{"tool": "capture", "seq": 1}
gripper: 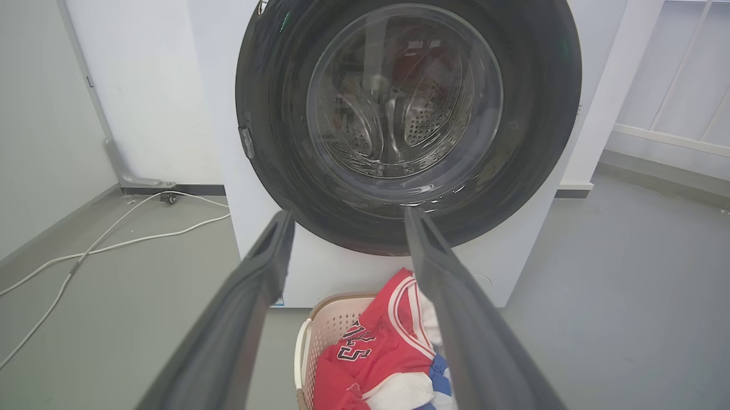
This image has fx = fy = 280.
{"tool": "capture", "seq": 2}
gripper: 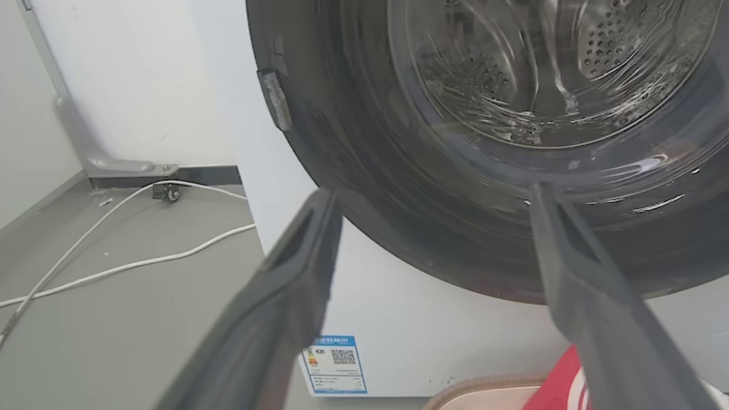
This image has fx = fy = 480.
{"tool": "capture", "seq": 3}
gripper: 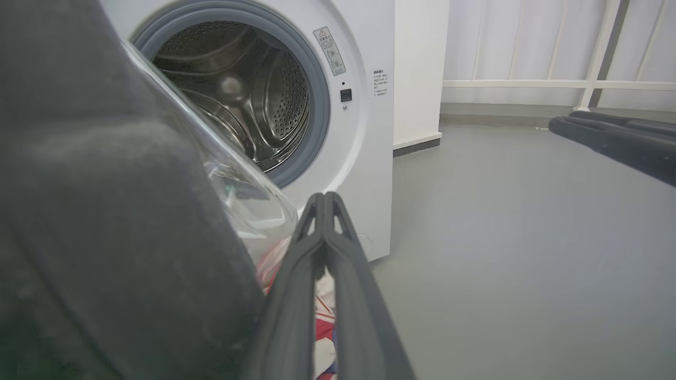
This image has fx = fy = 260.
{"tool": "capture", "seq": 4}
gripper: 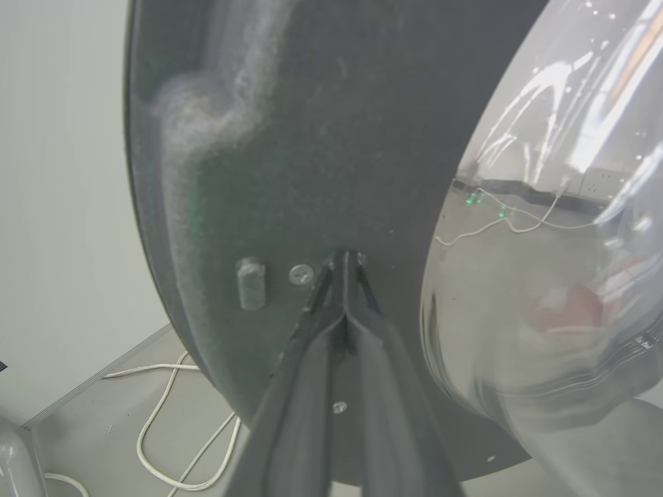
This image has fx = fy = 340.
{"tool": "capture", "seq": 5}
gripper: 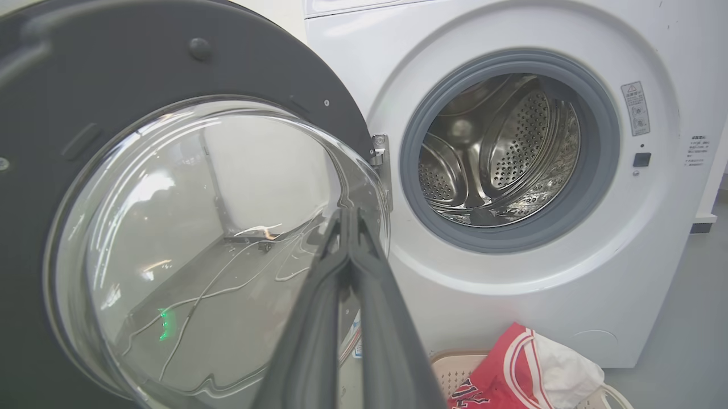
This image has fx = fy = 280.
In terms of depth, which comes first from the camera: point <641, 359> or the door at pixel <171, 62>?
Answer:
The door at pixel <171, 62>
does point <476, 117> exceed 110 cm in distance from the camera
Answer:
No
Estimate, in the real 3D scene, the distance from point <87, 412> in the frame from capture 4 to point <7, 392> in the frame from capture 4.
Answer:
20.1 cm
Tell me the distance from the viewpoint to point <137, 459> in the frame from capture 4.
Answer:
63.8 cm
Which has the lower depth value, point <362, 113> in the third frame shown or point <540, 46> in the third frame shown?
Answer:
Point <362, 113> in the third frame shown
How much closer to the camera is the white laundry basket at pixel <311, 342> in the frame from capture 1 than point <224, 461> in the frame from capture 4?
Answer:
11.3 cm
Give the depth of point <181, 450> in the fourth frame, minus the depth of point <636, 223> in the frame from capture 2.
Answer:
26.1 cm
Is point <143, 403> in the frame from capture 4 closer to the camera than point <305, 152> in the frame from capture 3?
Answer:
No
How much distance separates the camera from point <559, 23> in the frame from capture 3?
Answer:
106.3 cm
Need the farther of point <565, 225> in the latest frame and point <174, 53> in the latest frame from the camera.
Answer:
Point <565, 225> in the latest frame
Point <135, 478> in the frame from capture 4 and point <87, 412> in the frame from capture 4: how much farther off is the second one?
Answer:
13.8 cm
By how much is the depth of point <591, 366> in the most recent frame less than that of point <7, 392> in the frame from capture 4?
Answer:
13.6 cm
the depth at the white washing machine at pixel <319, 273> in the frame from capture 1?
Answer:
60.3 cm
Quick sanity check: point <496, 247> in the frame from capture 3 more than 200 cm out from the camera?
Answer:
No
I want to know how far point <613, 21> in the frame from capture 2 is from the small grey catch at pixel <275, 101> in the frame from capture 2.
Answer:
28.4 cm
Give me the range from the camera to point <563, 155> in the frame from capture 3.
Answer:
112.8 cm
